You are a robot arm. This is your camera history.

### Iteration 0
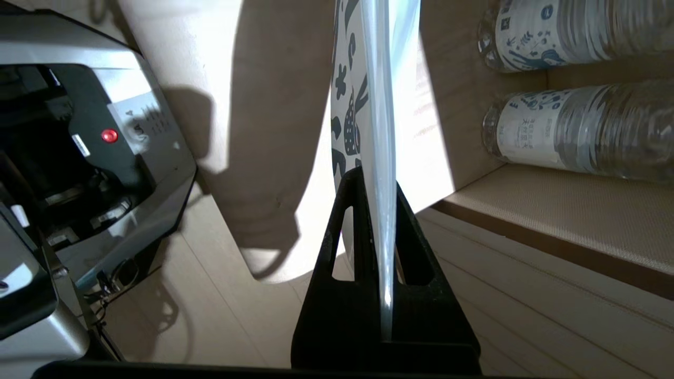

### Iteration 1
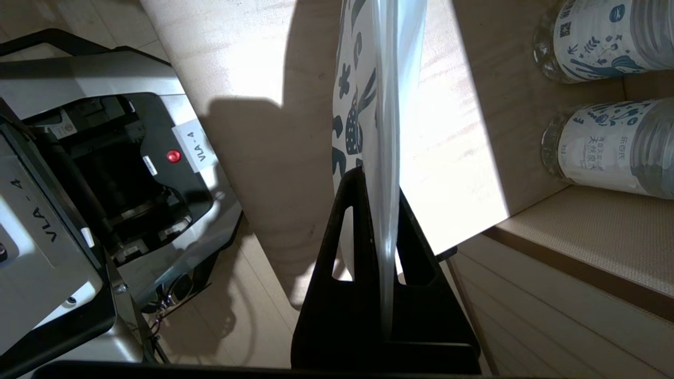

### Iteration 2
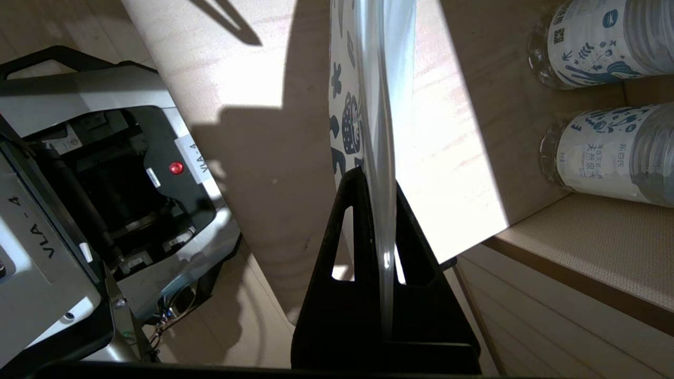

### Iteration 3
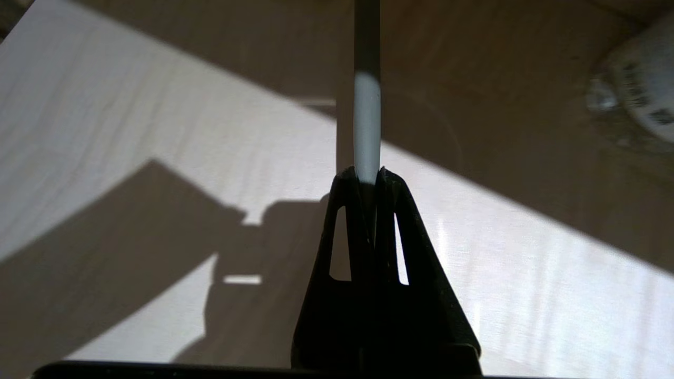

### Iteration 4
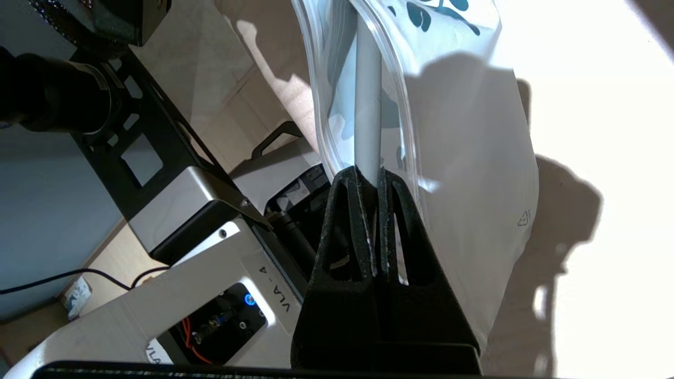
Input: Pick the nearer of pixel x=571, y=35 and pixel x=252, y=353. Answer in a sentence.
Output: It's pixel x=571, y=35.
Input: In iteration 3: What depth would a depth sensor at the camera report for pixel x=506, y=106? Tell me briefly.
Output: Around 186 mm.
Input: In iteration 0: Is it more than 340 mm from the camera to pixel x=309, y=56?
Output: no
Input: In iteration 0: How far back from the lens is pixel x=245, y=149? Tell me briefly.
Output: 253 mm, roughly.
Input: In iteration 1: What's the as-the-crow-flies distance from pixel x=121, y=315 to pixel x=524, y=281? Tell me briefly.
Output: 791 mm or so.
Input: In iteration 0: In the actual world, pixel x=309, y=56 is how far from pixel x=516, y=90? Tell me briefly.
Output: Looks like 223 mm.
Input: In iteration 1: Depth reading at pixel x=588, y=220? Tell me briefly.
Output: Estimated at 255 mm.
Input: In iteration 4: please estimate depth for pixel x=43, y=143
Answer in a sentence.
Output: The depth is 850 mm.
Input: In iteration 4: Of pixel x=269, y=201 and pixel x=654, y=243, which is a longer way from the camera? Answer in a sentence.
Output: The more distant is pixel x=269, y=201.
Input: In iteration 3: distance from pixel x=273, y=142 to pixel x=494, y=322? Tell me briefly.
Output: approx 142 mm
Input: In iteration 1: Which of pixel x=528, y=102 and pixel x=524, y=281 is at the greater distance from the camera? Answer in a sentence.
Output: Pixel x=524, y=281 is the farther one.
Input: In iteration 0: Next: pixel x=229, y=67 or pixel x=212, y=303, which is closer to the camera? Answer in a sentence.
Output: The nearer one is pixel x=229, y=67.
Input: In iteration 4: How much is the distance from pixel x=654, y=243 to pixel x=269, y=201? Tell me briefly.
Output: About 783 mm.
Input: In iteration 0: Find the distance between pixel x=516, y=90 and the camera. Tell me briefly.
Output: Roughly 342 mm.
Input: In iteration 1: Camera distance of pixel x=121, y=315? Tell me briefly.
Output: 342 mm from the camera.
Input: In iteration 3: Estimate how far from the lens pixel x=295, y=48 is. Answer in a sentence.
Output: I'd estimate 186 mm.
